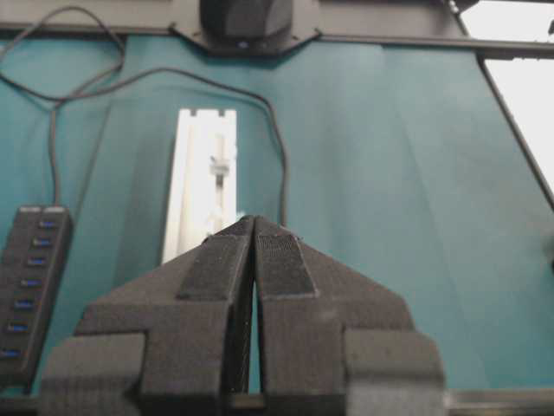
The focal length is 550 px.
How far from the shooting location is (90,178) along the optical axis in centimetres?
54.9

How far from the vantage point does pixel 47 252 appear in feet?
1.515

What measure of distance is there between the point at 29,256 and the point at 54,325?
0.213 feet

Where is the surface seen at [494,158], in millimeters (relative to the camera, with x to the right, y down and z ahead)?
(252, -51, 606)

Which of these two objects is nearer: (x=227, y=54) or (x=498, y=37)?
(x=227, y=54)

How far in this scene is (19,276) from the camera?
1.457 feet

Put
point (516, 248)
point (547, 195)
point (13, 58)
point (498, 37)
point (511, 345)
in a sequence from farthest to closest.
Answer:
1. point (498, 37)
2. point (13, 58)
3. point (547, 195)
4. point (516, 248)
5. point (511, 345)

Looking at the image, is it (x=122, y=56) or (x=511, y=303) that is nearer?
(x=511, y=303)

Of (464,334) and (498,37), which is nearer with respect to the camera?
(464,334)

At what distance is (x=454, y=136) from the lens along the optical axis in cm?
62.9

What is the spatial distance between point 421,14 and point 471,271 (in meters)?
0.490

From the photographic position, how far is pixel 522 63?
2.468 ft

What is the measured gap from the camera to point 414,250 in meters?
0.506

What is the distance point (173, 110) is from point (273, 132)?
11.9 centimetres

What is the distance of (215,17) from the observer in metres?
0.711

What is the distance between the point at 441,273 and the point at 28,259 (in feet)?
1.164

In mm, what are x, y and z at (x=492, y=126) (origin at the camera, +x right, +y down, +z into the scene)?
(265, -91, 646)

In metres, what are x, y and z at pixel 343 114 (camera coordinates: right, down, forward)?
(0.090, -0.105, 0.645)

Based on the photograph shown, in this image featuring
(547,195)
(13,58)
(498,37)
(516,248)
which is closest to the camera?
(516,248)

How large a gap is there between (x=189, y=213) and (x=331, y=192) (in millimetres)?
147

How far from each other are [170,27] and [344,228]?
0.393m

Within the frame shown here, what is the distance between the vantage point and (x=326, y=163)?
1.916 feet

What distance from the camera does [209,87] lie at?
66.7 cm
